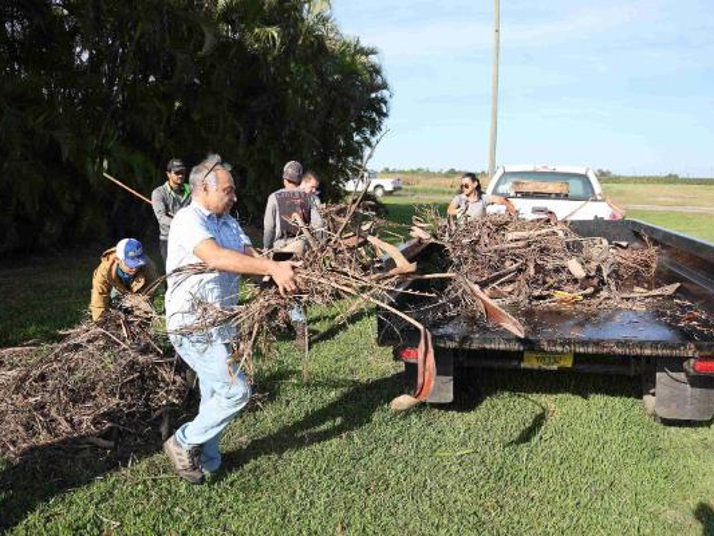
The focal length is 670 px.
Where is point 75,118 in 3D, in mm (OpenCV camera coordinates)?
(-4997, -2653, 11836)

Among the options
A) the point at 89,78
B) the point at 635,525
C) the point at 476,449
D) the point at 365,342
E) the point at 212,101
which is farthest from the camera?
the point at 212,101

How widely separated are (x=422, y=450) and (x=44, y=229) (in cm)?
1006

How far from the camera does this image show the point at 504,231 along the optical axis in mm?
6673

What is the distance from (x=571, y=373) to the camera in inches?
238

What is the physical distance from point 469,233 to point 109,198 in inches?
369

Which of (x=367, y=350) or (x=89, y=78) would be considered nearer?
(x=367, y=350)

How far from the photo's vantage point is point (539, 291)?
5587mm

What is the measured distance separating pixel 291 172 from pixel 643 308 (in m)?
3.54

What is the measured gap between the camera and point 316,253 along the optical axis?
13.1 feet

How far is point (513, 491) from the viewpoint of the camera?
4001mm

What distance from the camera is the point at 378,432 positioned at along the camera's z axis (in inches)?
188

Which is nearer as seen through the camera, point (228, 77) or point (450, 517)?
point (450, 517)

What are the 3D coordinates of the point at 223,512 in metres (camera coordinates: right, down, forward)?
(-0.76, 1.38, 3.77)

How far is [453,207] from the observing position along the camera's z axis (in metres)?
7.84

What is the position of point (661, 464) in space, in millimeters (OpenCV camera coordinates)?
(1968, 1270, 4354)

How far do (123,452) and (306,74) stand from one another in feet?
48.6

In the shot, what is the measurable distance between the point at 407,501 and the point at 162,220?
447cm

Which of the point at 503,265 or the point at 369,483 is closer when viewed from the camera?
the point at 369,483

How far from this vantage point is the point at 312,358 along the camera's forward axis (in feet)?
21.2

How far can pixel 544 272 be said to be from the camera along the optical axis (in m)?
5.96

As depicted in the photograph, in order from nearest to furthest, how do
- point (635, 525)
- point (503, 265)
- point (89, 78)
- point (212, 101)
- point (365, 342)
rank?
point (635, 525), point (503, 265), point (365, 342), point (89, 78), point (212, 101)

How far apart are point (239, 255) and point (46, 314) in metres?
5.47
